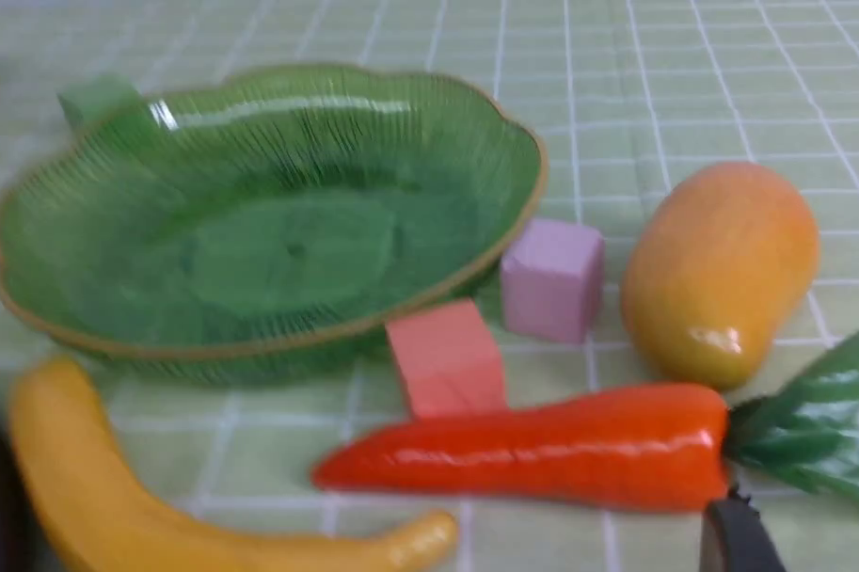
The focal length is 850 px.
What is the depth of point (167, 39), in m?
0.636
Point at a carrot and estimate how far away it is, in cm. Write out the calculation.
Pixel: (628, 448)
Opposite edges: (357, 440), (855, 419)
Span in the image = sqrt((855 - 357)^2 + (440 - 419)^2) = 498 px
Physical span ≈ 16.2 cm
Depth = focal length * physical span / span in the image = 850 * 16.2 / 498 = 27.7 cm
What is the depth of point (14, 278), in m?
0.336
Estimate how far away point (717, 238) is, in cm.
30.7
